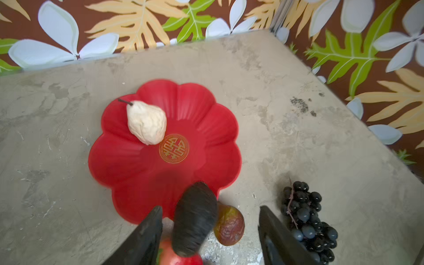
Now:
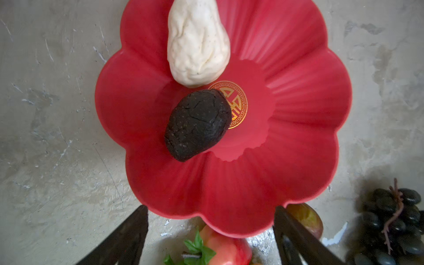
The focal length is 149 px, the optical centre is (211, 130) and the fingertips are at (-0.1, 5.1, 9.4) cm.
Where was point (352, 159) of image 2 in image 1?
[263, 172]
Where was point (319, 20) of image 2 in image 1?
[209, 92]
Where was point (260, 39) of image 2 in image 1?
[185, 107]
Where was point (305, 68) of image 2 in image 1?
[212, 115]
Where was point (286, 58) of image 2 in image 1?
[201, 113]
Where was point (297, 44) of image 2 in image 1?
[204, 105]
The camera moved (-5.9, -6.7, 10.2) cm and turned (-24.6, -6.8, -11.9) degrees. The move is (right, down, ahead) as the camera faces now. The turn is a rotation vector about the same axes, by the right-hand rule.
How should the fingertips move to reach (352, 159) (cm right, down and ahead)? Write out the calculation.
Same point in image 1: (263, 172)
Lens distortion: small
Without the rotation = (263, 172) rotated by (24.6, 6.8, 11.9) degrees = (278, 119)
Disparity in x = 278 - 352 = -74 px
Pixels from centre = 278 - 211 = 67 px
Depth = (focal length · move right - pixels from centre · move ahead) / disparity = (149 · (-5.9) - 67 · 10.2) / (-74) = (-879.1 - 683.4) / (-74) = -1562.5 / (-74) = 21.1 cm
Right of the camera ≈ 20.1 cm
Down from the camera ≈ 3.8 cm
Offset = (right, down, depth) - fingertips = (20.1, 3.8, 21.1) - (-0.1, 5.1, 9.4) = (20.2, -1.3, 11.7) cm
Between the fingers? no
